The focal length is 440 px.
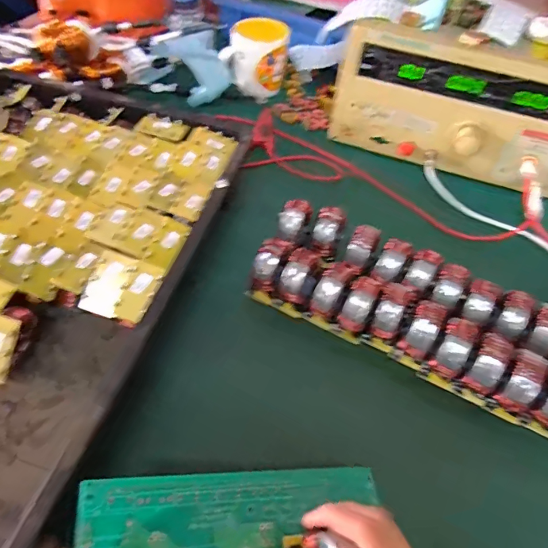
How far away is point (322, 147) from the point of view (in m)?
0.67

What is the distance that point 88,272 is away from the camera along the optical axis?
1.373ft

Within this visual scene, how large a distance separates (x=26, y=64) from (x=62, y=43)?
0.283 feet

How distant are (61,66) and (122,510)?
63.4cm

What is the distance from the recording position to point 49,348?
1.424 ft

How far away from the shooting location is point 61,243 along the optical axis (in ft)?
1.45

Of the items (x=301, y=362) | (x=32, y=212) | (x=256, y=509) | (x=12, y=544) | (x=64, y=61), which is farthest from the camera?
(x=64, y=61)

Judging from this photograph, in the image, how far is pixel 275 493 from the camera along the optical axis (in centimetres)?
33.2

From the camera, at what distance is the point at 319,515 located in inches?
11.93

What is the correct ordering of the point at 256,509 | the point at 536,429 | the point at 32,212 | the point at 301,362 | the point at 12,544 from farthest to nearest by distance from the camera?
the point at 301,362, the point at 32,212, the point at 536,429, the point at 256,509, the point at 12,544

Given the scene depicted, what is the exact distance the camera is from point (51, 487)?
11.70 inches

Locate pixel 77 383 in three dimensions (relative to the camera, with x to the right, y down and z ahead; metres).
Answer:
(-0.179, 0.100, 0.407)

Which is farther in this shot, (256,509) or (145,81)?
(145,81)

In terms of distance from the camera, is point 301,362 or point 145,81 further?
point 145,81

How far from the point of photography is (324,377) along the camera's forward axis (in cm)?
53.0

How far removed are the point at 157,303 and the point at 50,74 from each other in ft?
1.53

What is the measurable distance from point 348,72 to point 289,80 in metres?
0.21

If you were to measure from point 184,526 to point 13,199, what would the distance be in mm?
370

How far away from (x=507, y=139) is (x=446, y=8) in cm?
17.7

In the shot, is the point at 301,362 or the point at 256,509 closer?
the point at 256,509

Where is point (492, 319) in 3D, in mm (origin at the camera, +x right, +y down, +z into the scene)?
(215, 44, 437)

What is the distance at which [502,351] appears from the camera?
400 mm

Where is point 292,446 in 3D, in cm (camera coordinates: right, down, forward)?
(2.1, 20.2, 52.2)
